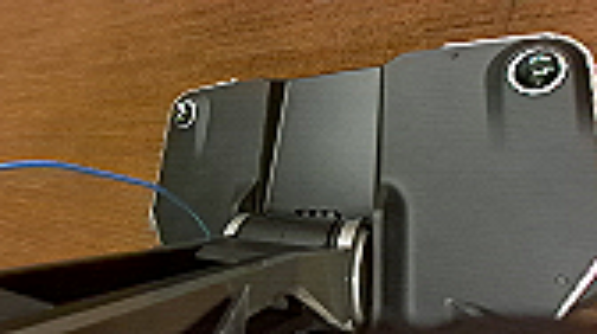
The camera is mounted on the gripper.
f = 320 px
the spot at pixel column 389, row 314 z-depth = 37.7 cm.
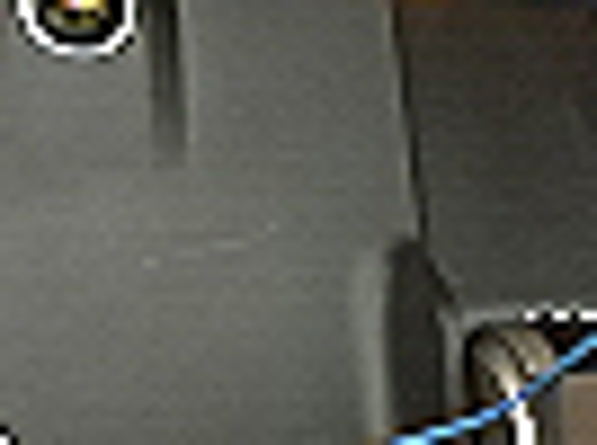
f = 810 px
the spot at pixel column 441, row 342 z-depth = 37.4 cm.
